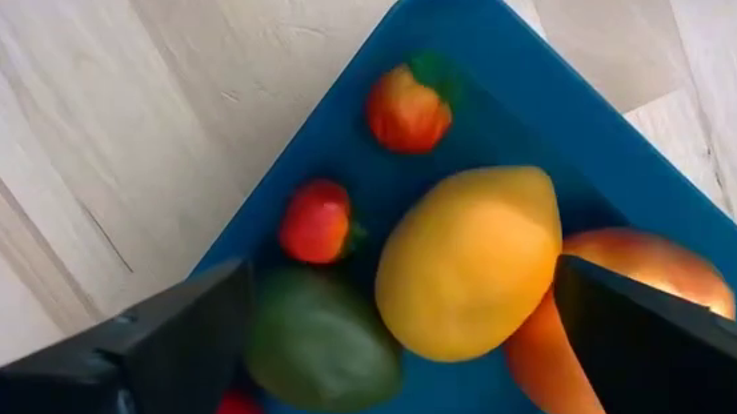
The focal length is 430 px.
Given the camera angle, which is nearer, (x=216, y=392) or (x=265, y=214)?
(x=216, y=392)

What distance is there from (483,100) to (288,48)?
79 mm

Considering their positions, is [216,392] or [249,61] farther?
[249,61]

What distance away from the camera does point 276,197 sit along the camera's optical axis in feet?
0.552

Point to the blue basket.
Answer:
(504, 43)

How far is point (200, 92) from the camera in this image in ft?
0.579

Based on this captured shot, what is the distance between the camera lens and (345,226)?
156mm

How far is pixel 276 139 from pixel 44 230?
0.117 metres

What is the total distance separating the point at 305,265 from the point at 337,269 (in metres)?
0.013

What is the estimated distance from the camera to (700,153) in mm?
179

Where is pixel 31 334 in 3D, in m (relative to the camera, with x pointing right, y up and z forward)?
(-0.166, -0.063, 0.211)

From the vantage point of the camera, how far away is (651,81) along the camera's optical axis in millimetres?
171

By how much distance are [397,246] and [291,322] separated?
4.6cm

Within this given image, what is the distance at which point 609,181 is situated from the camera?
0.164 meters

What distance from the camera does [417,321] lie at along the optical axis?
142 millimetres

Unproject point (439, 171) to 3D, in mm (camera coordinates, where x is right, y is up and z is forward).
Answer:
(29, 15, 177)

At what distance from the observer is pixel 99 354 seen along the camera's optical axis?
6.2 centimetres

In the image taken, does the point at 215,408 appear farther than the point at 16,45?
No
